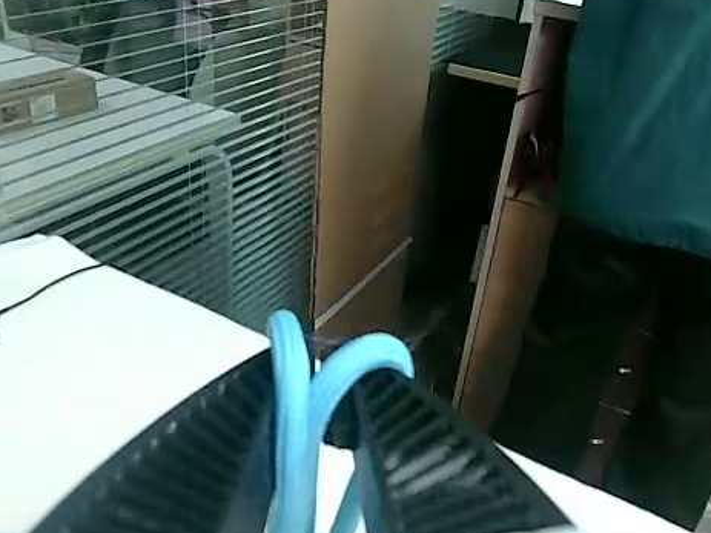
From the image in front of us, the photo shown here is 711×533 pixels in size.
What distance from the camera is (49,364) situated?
0.614 meters

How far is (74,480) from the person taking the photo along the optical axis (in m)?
0.515

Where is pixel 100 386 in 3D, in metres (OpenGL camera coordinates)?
(-0.218, -0.103, -0.598)

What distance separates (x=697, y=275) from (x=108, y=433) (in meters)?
0.839

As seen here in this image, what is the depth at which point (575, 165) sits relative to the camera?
1054 mm

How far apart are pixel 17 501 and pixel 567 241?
0.873 m

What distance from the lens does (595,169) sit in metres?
1.017

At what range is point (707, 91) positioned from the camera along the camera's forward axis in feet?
2.875

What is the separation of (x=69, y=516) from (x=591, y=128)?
40.17 inches

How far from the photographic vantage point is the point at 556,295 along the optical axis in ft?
3.778

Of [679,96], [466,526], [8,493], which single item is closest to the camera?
[466,526]

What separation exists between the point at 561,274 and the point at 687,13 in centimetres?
43.5

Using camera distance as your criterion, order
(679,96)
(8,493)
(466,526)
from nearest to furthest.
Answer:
(466,526) < (8,493) < (679,96)

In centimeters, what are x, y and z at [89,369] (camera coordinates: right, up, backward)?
(-23.4, -9.0, -61.3)

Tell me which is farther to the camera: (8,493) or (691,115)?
(691,115)

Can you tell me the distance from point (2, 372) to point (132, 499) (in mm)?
582

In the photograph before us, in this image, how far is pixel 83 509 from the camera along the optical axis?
8.9cm

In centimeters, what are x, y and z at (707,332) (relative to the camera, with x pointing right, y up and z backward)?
(53.0, -9.9, -105.1)

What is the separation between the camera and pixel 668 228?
97.2cm

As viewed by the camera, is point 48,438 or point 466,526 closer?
point 466,526

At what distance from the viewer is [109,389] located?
0.595 m

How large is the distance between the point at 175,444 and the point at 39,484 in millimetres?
472

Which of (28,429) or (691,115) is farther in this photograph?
(691,115)
